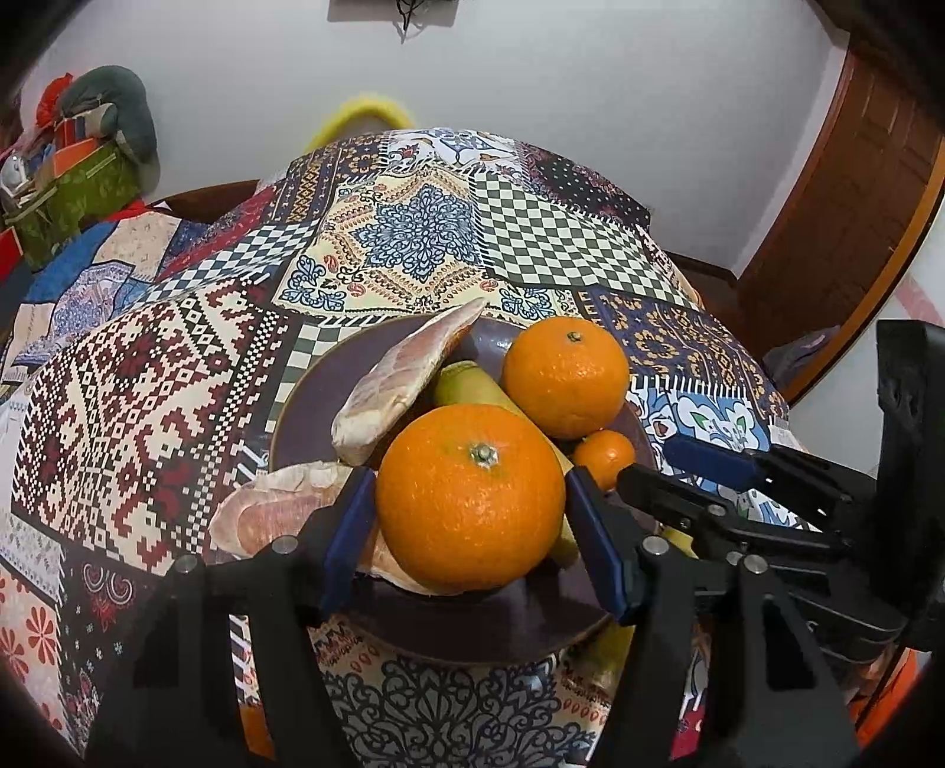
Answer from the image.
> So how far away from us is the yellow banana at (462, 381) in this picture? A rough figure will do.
Roughly 17 cm from the viewpoint.
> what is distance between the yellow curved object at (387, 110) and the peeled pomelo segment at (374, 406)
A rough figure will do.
Straight line: 129 cm.
